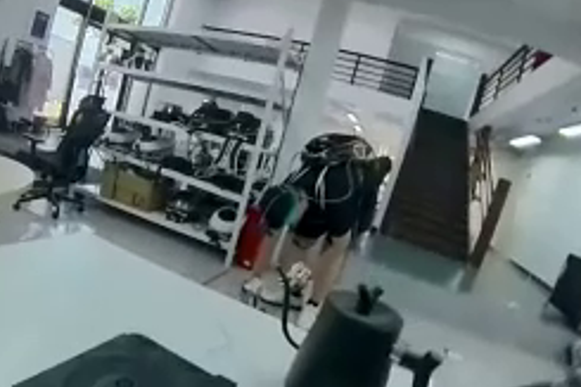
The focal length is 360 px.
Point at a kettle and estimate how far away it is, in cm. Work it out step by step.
Position in the image: (340, 352)
Edges: (306, 337), (393, 361)
Span in the image = √((393 - 306)² + (361 - 337)²) = 90 px
Real span ≈ 10.9 cm
Distance = focal length × real span / span in the image = 360 × 10.9 / 90 = 43.6 cm
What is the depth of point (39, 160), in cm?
274.0
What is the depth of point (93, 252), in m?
0.723
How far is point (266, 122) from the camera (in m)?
2.683
